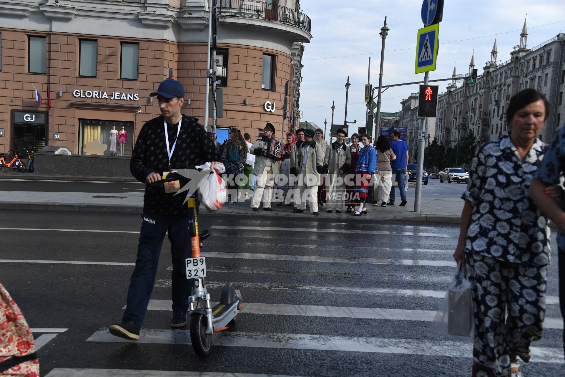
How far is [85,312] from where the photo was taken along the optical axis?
455cm

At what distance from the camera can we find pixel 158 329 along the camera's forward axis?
4.18 m

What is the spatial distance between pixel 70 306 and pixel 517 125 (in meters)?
4.01

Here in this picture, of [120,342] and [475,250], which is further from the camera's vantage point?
[120,342]

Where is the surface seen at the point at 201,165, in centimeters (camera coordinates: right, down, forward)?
(-63, -18, 396)

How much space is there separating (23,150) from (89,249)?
22.0m

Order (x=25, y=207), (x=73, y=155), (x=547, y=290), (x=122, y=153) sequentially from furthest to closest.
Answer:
(x=122, y=153) > (x=73, y=155) > (x=25, y=207) > (x=547, y=290)

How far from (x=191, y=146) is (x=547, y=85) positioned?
75.3 m

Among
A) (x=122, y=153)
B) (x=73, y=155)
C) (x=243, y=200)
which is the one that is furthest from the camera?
(x=122, y=153)

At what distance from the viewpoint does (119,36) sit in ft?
86.7

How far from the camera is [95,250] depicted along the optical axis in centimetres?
730

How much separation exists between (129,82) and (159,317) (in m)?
24.3

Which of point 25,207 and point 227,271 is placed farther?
point 25,207

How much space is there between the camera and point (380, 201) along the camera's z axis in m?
14.3

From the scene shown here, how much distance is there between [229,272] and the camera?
20.3 ft

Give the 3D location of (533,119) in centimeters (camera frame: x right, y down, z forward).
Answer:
(137, -38, 281)

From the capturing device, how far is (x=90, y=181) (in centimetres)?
2045

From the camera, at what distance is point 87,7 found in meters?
26.0

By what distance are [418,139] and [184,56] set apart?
1809 cm

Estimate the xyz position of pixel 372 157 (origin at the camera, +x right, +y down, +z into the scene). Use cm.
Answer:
(217, -74, 1238)

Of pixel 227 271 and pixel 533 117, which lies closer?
pixel 533 117

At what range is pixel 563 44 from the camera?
66.2 metres

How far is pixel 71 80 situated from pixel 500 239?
27.1 metres
